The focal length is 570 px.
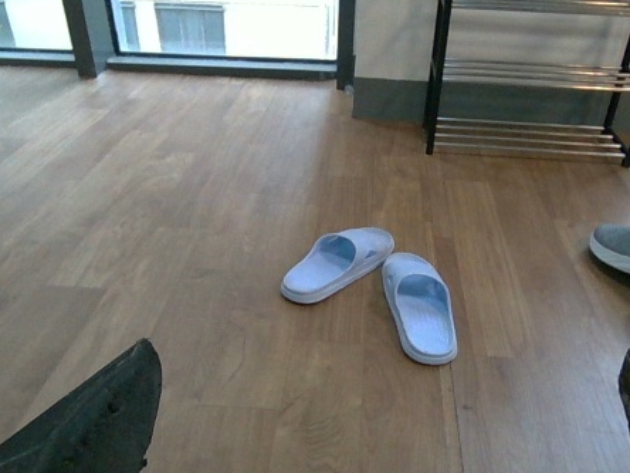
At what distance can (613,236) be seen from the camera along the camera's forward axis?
98.9 centimetres

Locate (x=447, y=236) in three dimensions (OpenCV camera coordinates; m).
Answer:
(0.252, 0.000, 1.069)

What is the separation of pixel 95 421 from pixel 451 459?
0.66 metres

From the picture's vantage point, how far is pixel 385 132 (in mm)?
1532

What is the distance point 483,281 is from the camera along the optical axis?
0.94 metres

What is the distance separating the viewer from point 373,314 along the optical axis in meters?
0.88

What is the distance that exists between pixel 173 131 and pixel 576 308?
1.11 meters

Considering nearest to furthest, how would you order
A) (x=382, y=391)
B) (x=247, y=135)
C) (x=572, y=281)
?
1. (x=382, y=391)
2. (x=572, y=281)
3. (x=247, y=135)

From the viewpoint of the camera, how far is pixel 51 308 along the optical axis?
2.965 feet

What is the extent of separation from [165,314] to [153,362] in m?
0.82

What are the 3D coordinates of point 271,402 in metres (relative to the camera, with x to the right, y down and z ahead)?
(-0.056, 0.216, 0.739)

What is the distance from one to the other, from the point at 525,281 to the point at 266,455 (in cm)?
52.8

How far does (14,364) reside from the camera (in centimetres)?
79.7

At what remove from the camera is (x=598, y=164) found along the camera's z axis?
1355 millimetres

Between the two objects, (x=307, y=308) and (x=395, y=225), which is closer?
(x=307, y=308)

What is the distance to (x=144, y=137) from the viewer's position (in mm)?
1520

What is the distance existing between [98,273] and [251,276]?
26.6 cm

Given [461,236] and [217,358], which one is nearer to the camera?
[217,358]

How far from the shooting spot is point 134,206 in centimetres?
119.4

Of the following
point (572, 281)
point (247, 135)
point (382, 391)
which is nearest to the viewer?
point (382, 391)

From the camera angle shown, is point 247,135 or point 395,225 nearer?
point 395,225

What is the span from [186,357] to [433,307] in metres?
0.38

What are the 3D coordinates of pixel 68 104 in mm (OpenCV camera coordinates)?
(-747, -401, 1741)
